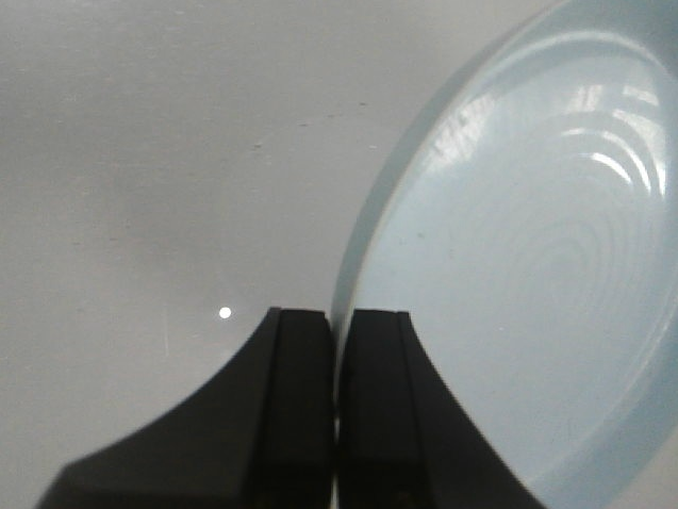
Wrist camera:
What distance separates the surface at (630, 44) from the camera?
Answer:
142 mm
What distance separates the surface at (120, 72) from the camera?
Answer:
223 mm
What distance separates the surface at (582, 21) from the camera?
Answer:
135 mm
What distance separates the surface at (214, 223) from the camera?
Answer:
244 mm
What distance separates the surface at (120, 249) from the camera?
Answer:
232 mm
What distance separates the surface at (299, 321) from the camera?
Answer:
107 mm
